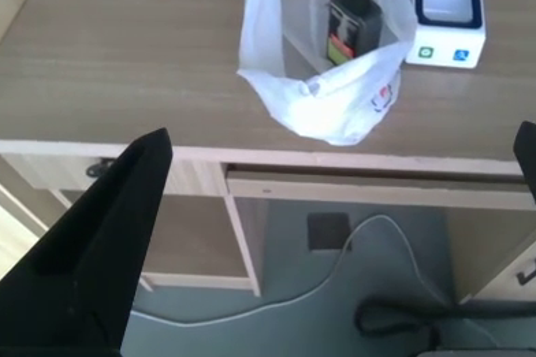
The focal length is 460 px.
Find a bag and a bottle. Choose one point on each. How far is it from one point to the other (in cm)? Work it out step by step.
Bag: pixel (328, 101), depth: about 44.1 cm
Bottle: pixel (356, 12), depth: about 50.4 cm
Offset across the image: about 11.3 cm
Depth offset = 50.4 - 44.1 = 6.3 cm
Distance = sqrt(offset across the image^2 + depth offset^2) = sqrt(11.3^2 + 6.3^2) = 12.9 cm
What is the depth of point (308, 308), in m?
1.112
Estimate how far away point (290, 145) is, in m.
0.522
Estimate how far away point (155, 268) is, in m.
1.065
